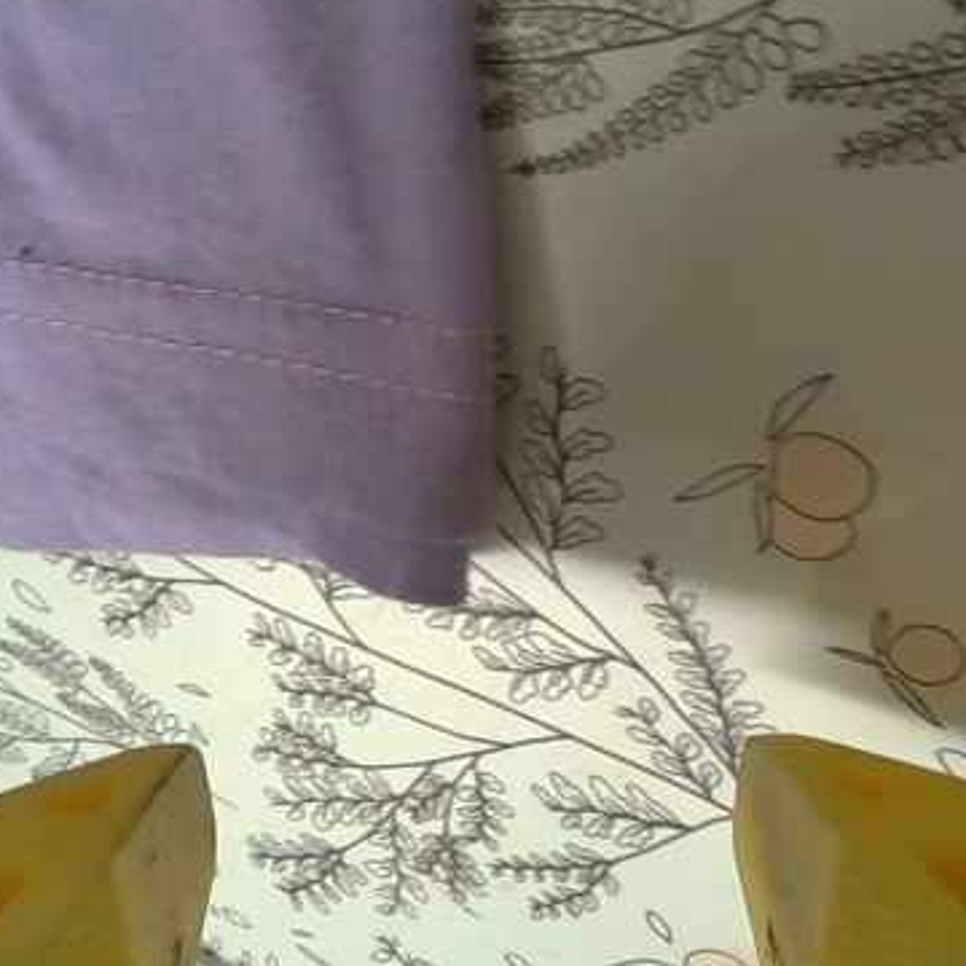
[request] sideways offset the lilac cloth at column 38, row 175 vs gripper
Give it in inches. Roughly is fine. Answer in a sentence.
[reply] With respect to the gripper tips, the lateral displacement of the lilac cloth at column 38, row 175 is 2in left.
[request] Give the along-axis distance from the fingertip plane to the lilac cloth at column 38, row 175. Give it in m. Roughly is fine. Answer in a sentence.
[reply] The approach depth from the fingertips to the lilac cloth at column 38, row 175 is about 0.05m.
